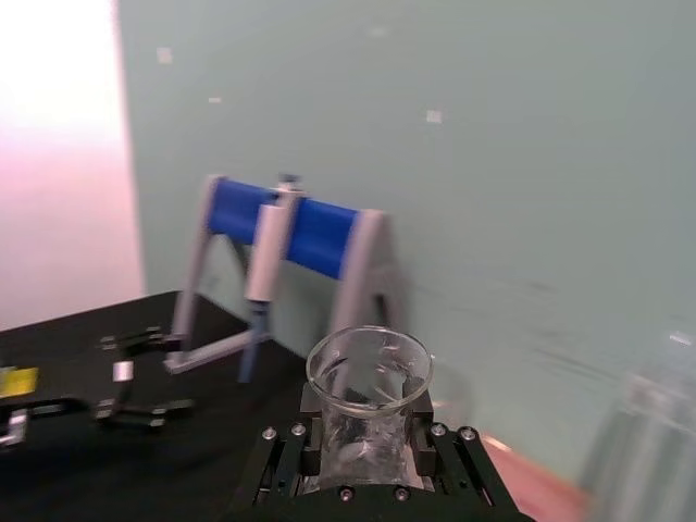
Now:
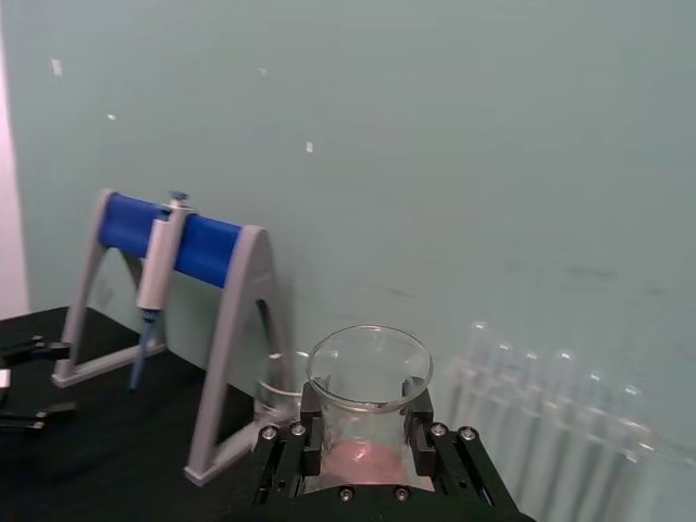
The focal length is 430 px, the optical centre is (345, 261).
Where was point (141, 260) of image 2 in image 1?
[249, 248]
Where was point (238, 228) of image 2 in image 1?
[354, 213]
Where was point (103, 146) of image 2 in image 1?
[209, 130]
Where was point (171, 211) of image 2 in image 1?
[280, 195]
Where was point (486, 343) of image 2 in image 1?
[684, 360]
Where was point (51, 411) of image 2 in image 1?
[170, 408]
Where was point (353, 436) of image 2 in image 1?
moved
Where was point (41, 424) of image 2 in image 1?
[161, 421]
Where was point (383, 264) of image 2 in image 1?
[530, 254]
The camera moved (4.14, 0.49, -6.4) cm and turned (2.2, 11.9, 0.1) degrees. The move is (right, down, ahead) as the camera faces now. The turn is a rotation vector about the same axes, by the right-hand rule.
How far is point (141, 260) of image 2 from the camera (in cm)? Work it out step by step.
Same point in image 1: (249, 248)
Lens distortion: small
Corrected for the turn = (249, 248) rotated by (-2.2, -11.9, -0.1) degrees = (149, 264)
Shift in x = 149 - 141 = 8 px, too small to triangulate
Depth: about 63.9 cm
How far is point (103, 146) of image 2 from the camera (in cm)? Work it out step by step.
Same point in image 1: (209, 130)
Lens distortion: small
Corrected for the turn = (209, 130) rotated by (-2.2, -11.9, -0.1) degrees = (104, 137)
Shift in y = 137 - 146 = -9 px, too small to triangulate
Depth: about 74.4 cm
